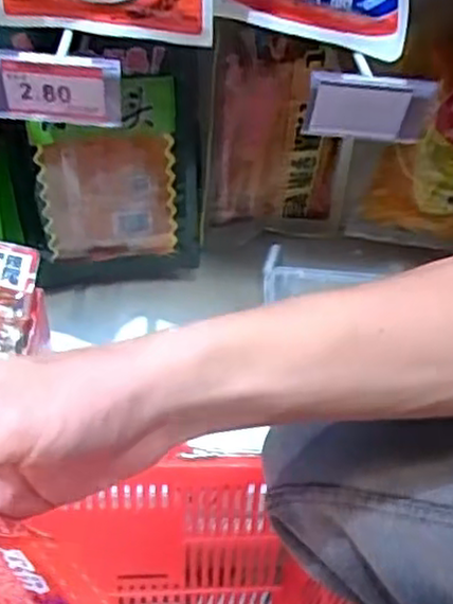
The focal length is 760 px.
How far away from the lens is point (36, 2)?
1.786 feet

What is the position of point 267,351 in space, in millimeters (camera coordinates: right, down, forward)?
(17, 22, 315)

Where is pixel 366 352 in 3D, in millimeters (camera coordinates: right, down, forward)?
(60, 22, 322)

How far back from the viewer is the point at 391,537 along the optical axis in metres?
0.412

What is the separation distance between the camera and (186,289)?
89.2cm

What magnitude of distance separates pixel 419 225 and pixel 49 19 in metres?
0.490

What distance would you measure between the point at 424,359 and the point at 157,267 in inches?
22.80

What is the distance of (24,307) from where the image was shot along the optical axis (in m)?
0.642

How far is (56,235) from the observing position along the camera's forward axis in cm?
82.0

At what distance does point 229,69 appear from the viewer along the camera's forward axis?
32.39 inches

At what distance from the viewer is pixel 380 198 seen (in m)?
0.879

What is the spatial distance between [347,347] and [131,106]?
1.648ft

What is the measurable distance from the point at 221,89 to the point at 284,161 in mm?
111

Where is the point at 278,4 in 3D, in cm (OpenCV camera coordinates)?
(3.7, -19.7, 57.0)

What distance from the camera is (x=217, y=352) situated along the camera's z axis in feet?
1.004

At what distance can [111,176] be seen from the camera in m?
0.802

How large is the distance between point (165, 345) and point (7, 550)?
101 millimetres

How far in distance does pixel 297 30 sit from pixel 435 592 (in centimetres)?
39.7
